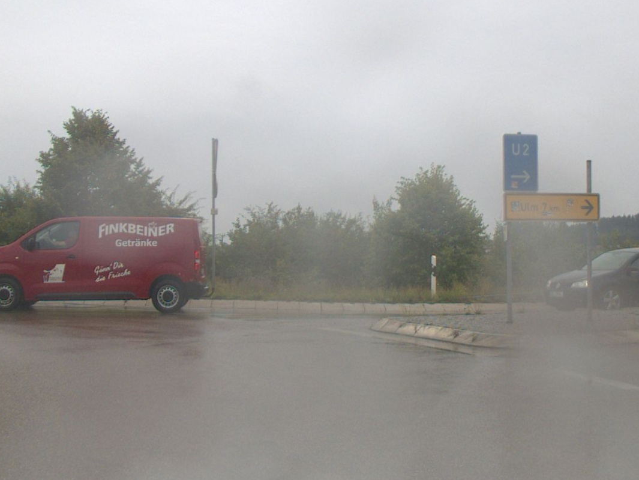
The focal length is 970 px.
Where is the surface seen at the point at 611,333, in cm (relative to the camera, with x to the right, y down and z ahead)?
(435, 132, 1440)

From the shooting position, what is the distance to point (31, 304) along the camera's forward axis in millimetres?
19635

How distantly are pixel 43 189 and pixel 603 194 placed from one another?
1995cm

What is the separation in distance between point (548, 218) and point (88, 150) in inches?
687

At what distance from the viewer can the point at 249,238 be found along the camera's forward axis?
31251mm

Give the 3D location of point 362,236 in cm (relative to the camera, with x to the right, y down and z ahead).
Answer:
(174, -14, 3905)

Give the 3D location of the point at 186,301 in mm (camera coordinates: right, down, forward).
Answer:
(-2730, 1194, 19945)

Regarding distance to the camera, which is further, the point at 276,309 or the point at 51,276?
the point at 276,309

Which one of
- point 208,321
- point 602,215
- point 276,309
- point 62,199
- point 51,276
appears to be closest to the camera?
point 602,215

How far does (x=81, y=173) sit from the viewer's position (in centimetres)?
2918

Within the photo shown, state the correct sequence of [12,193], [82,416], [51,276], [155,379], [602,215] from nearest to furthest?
[82,416]
[155,379]
[602,215]
[51,276]
[12,193]

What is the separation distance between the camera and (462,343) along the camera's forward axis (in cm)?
1434

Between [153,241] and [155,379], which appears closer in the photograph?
[155,379]

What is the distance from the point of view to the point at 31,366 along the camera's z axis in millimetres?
11055

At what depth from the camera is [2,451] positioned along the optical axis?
6769mm

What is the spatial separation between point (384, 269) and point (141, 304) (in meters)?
11.5

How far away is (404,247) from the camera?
32308 millimetres

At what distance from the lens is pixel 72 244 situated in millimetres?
19890

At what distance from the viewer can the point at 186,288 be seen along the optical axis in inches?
787

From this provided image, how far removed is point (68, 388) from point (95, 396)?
25.2 inches

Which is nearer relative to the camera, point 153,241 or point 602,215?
point 602,215

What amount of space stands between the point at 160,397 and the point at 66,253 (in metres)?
11.5

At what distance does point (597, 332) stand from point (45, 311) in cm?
1109
